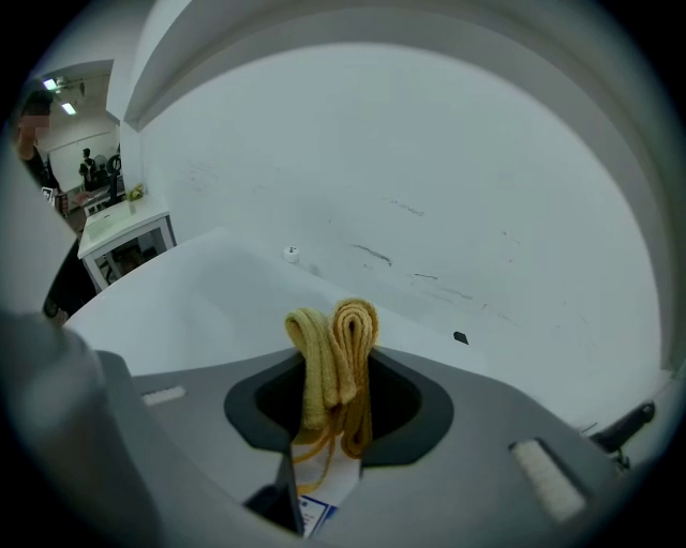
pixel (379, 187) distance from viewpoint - 0.234 meters
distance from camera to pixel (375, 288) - 0.324 meters
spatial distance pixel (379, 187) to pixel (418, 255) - 0.128 meters
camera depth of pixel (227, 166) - 0.332 meters
